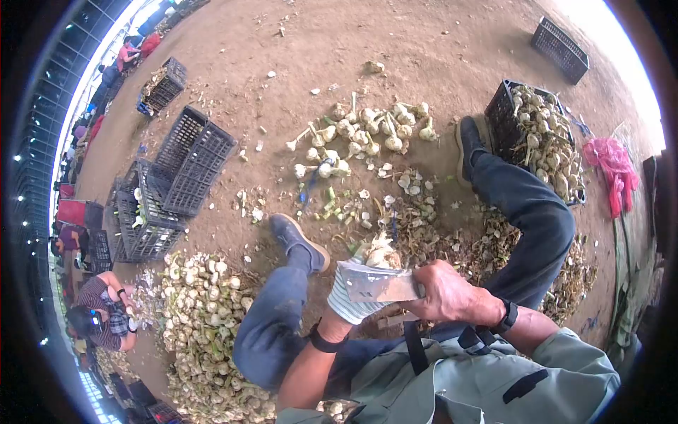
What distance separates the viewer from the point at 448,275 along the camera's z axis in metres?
0.26

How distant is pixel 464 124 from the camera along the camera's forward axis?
0.68 meters

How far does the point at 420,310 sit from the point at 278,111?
3.176 ft

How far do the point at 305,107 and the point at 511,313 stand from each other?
3.263 ft

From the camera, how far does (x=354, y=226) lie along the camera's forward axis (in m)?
0.74

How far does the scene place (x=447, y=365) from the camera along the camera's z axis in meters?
0.24

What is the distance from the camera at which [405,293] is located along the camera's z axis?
0.835 ft

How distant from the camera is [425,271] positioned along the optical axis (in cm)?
27.2

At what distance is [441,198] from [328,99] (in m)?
0.63

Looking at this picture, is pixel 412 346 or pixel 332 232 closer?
pixel 412 346

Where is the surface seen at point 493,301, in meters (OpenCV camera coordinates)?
(0.221, 0.142, 0.234)

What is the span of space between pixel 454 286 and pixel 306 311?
1.403 feet

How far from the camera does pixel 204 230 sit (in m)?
0.89

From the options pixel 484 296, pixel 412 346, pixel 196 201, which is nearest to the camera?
pixel 484 296

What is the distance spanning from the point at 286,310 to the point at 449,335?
374 mm

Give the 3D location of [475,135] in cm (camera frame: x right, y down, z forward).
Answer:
(49.1, -25.4, 65.6)

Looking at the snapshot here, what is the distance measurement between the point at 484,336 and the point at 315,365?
0.27 metres

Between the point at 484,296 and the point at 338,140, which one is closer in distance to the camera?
the point at 484,296

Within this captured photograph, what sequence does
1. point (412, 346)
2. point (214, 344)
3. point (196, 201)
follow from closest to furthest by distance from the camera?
point (412, 346) → point (214, 344) → point (196, 201)

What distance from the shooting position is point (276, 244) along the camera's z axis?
81.2cm

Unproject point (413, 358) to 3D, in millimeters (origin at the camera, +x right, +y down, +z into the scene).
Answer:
(140, 300, 326)

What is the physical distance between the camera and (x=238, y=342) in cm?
32.4

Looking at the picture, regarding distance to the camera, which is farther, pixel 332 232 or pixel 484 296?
pixel 332 232
